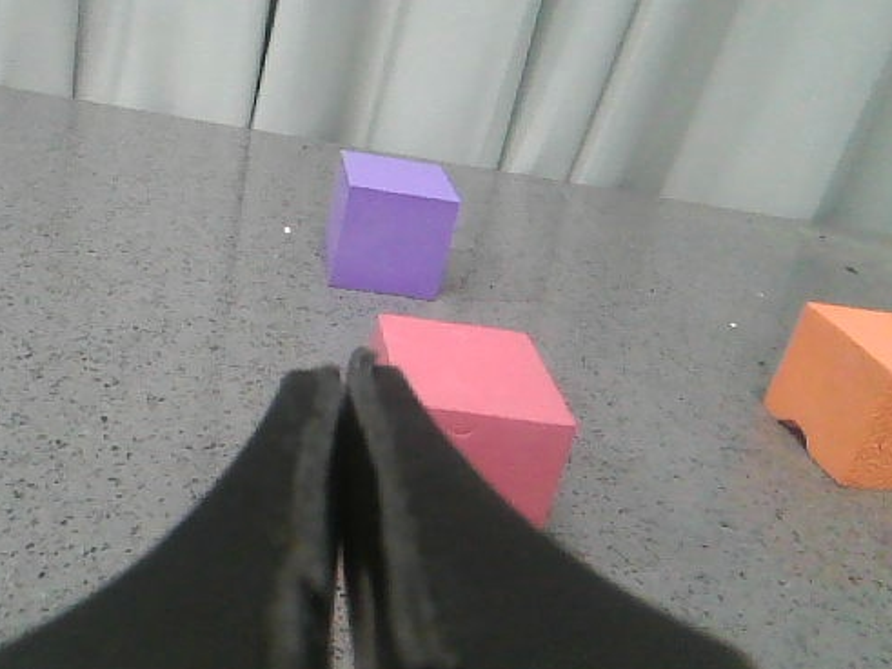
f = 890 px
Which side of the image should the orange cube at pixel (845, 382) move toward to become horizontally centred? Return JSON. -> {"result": "left"}
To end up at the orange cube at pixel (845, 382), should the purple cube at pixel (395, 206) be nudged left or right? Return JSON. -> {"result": "right"}
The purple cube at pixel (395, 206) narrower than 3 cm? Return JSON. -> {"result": false}
